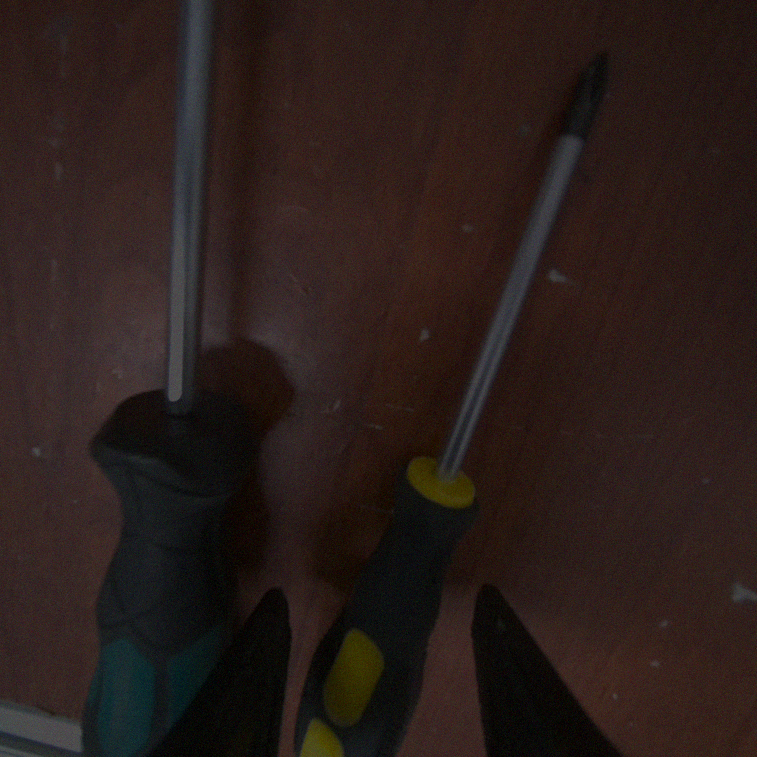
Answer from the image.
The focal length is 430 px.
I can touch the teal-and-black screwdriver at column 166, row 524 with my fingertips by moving 1.6 in to the left, 1.3 in up and 0.3 in back.
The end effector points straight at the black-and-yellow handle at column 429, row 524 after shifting 0.3 in to the right and 1.0 in up.
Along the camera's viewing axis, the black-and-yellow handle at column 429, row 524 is 3.3 in out.
